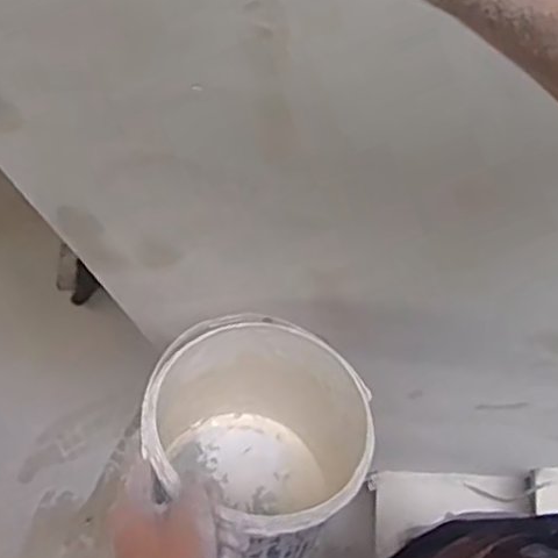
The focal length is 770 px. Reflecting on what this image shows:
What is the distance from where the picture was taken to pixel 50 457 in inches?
79.34

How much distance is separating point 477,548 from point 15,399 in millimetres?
1781

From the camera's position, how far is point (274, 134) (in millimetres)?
460

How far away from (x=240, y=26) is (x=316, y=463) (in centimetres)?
54.1

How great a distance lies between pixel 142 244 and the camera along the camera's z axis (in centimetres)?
63.5

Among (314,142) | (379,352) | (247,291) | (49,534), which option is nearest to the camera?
(314,142)

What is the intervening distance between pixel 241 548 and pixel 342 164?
0.994 ft

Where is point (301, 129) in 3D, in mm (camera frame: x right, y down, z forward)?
(13, -88, 452)

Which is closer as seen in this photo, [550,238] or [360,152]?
[360,152]

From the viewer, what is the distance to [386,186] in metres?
0.539

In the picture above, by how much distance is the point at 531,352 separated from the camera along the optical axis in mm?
782

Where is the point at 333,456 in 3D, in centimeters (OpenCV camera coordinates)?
(5.5, 17.9, 78.2)

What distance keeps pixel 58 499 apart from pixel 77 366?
33.2cm

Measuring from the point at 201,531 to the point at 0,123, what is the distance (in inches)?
11.91

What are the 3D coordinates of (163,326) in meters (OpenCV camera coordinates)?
(-0.118, 0.048, 0.793)

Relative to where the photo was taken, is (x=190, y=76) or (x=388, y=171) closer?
(x=190, y=76)

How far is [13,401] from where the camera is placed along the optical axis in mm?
2045

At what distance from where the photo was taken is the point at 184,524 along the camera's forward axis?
547 mm

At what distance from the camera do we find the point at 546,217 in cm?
60.6

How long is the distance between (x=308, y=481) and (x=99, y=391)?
1335 mm

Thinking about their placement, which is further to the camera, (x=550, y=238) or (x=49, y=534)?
(x=49, y=534)

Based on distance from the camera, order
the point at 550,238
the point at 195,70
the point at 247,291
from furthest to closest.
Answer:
the point at 247,291
the point at 550,238
the point at 195,70

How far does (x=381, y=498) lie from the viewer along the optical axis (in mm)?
1519
